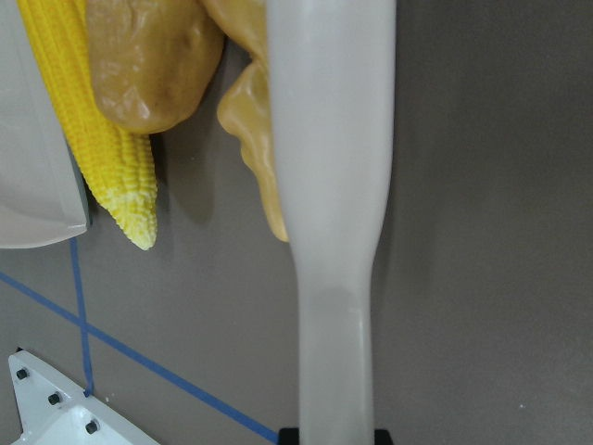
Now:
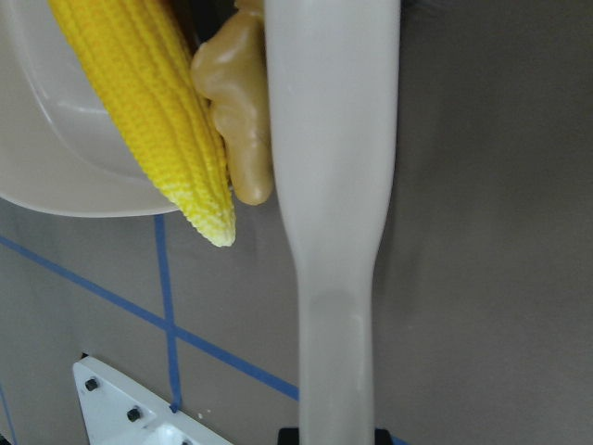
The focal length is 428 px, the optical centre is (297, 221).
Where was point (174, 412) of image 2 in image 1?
[87, 396]
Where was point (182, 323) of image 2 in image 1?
[91, 320]
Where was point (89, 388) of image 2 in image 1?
[20, 377]
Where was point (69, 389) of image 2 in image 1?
[7, 380]
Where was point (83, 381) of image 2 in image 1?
[15, 371]
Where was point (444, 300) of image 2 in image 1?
[255, 303]
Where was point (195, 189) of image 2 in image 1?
moved
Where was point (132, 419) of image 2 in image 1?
[52, 402]
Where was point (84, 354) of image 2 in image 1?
[19, 348]
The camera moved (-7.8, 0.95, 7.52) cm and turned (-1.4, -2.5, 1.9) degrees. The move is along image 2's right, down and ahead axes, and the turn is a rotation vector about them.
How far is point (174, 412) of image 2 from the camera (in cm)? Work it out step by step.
Match in image 1: (87, 396)
Lens distortion: small
Without the rotation = (87, 396) rotated by (1.4, 2.5, -1.9) degrees = (117, 387)
Parallax in x = 117 - 174 = -57 px
Pixels from centre = 117 - 297 = -180 px
Depth = (focal length * move right - pixels from centre * move ahead) / parallax = (428 * (-7.8) - (-180) * 7.52) / (-57) = (-3338.4 - (-1353.6)) / (-57) = -1984.8 / (-57) = 34.8 cm
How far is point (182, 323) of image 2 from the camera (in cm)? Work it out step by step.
Match in image 1: (91, 320)
Lens distortion: small
Without the rotation = (91, 320) rotated by (1.4, 2.5, -1.9) degrees = (118, 314)
Parallax in x = 118 - 182 = -64 px
Pixels from centre = 118 - 297 = -179 px
Depth = (focal length * move right - pixels from centre * move ahead) / parallax = (428 * (-7.8) - (-179) * 7.52) / (-64) = (-3338.4 - (-1346.08)) / (-64) = -1992.32 / (-64) = 31.1 cm
